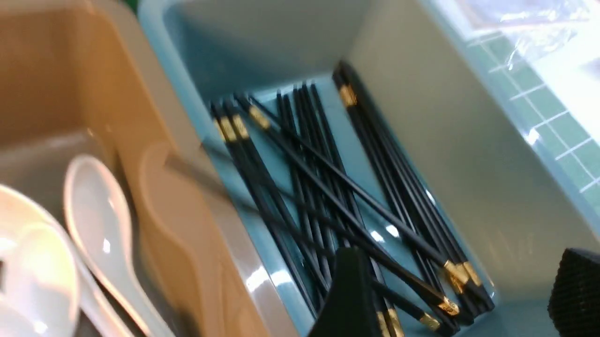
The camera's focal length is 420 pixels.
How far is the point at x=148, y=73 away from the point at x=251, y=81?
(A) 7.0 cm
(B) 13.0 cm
B
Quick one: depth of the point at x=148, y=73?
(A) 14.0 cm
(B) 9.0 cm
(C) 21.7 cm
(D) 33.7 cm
C
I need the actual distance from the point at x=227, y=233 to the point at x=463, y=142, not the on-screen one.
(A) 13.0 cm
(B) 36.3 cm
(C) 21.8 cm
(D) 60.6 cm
C
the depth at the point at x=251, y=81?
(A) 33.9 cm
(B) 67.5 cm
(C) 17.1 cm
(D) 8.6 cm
A
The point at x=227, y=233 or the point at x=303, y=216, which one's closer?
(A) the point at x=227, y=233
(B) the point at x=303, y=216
A
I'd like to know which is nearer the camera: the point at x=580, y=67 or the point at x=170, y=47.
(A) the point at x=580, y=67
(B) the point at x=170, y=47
B
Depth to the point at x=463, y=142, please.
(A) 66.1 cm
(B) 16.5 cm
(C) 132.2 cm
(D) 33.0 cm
D
